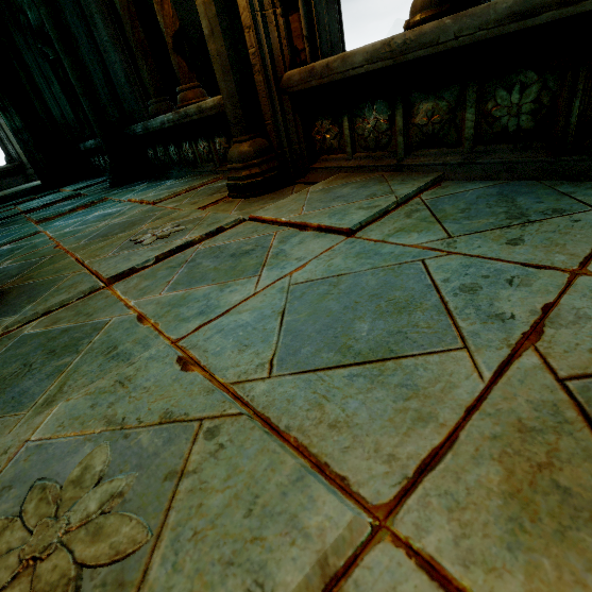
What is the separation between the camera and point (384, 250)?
1515 millimetres

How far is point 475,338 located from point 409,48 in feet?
5.95

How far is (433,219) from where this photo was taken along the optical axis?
66.6 inches

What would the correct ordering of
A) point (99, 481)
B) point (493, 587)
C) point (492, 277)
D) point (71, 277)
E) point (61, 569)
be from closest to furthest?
point (493, 587) < point (61, 569) < point (99, 481) < point (492, 277) < point (71, 277)

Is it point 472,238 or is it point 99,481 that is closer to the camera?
point 99,481

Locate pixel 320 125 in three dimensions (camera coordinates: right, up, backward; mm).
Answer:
(190, 1353, -2808)

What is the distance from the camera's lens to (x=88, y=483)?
72cm

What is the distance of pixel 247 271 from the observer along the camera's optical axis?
5.37ft

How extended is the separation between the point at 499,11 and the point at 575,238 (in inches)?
45.1

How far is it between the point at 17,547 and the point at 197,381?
1.60 feet

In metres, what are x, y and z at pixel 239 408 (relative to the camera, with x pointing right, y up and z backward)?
(-0.14, -0.29, -0.84)

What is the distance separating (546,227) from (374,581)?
1407 millimetres

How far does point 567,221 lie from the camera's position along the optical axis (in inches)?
54.6

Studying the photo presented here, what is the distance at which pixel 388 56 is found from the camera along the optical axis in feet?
6.82

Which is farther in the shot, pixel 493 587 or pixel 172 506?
pixel 172 506

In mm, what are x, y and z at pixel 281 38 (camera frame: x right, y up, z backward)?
(-116, 1898, -2625)

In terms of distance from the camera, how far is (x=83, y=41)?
16.7 feet

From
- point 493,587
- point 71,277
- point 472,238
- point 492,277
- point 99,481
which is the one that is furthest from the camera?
point 71,277

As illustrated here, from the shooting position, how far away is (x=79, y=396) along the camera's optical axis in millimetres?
998

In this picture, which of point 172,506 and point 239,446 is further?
point 239,446

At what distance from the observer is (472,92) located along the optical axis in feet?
6.42

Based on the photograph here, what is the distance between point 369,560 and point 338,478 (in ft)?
0.49

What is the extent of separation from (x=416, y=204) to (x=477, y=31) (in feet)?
2.67
